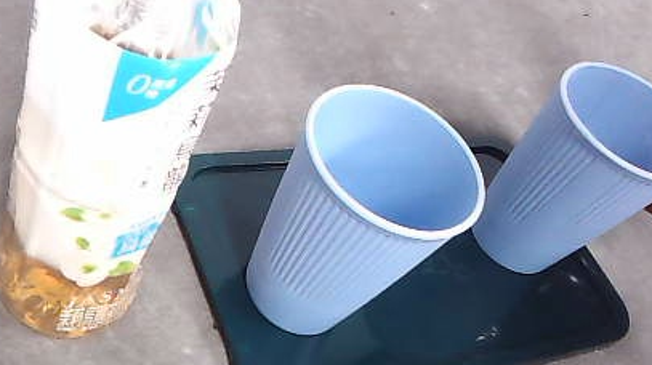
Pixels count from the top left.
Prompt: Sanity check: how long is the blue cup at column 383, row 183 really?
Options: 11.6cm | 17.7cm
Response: 11.6cm

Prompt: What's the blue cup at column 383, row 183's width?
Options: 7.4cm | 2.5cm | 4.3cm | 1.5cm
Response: 7.4cm

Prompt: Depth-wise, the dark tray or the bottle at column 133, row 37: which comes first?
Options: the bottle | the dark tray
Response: the bottle

